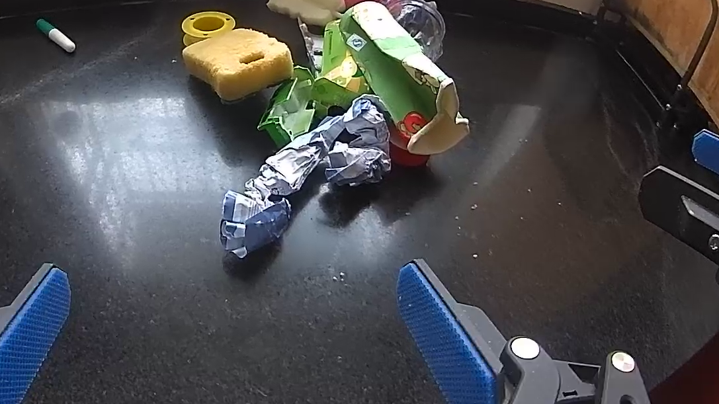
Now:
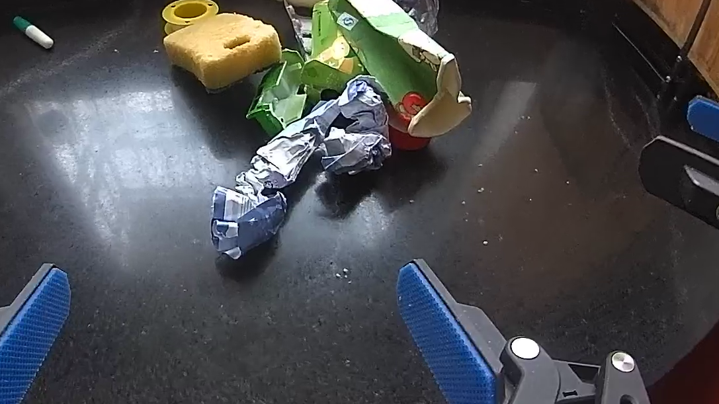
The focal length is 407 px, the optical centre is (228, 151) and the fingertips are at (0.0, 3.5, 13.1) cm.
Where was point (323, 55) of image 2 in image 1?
[332, 73]
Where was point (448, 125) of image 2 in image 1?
[446, 144]
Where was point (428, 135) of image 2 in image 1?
[427, 153]
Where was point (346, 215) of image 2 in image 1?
[346, 224]
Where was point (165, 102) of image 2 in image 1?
[181, 109]
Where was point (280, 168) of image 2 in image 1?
[287, 177]
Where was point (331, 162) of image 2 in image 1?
[333, 174]
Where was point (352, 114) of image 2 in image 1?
[356, 130]
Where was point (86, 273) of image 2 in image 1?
[101, 265]
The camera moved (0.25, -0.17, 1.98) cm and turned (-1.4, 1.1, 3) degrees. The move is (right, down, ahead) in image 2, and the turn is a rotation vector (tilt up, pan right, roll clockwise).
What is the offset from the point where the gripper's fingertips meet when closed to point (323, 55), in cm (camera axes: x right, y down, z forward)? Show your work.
Match in image 1: (332, 73)
Lens distortion: small
Corrected for the turn = (332, 73) rotated by (1.4, -1.1, -3) degrees = (320, 58)
Shift in x = 320 - 323 = -3 px, too small to triangulate
Depth: about 30.3 cm
Right of the camera: about 7.4 cm
Down from the camera: about -7.5 cm
Offset = (right, down, depth) - fingertips = (7.4, -7.5, 30.3) - (0.0, 3.5, 13.1) = (7.4, -11.0, 17.2) cm
Between the fingers? no
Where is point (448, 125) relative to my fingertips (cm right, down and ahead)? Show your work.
Match in image 1: (446, 144)
Lens distortion: too large to triangulate
Depth: about 26.2 cm
Right of the camera: about 15.8 cm
Down from the camera: about -1.9 cm
Offset = (right, down, depth) - fingertips = (15.8, -1.9, 26.2) - (0.0, 3.5, 13.1) = (15.8, -5.4, 13.1) cm
Between the fingers? no
